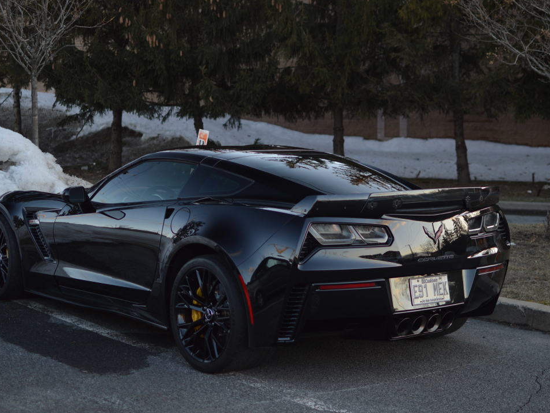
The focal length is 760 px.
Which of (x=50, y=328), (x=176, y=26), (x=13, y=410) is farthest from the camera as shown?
(x=176, y=26)

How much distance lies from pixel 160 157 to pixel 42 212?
4.50ft

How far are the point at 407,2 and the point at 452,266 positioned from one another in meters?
18.1

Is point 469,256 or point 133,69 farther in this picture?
point 133,69

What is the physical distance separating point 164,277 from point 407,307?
1.58 metres

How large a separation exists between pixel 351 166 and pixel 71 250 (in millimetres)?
2250

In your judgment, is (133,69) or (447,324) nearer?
(447,324)

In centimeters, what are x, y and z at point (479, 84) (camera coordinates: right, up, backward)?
(585, 348, -2202)

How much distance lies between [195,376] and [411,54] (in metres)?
18.5

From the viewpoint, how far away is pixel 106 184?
19.3ft

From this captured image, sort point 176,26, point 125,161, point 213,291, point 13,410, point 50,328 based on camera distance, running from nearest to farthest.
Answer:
point 13,410
point 213,291
point 50,328
point 176,26
point 125,161

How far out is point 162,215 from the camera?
507 cm

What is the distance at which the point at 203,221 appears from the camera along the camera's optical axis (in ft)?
15.5

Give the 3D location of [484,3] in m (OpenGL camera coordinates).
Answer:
(5.36, 5.20, -19.70)

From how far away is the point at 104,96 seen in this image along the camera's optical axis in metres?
21.5

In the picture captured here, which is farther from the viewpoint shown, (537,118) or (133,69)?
(537,118)

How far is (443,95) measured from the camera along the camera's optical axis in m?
22.5

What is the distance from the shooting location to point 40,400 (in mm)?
4033

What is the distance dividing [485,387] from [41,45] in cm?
1220

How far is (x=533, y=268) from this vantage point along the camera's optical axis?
8266 mm

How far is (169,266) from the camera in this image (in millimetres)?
4918

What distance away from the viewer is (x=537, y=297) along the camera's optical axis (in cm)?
676

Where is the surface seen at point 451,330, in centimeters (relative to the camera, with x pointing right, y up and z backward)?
(128, -89, -554)
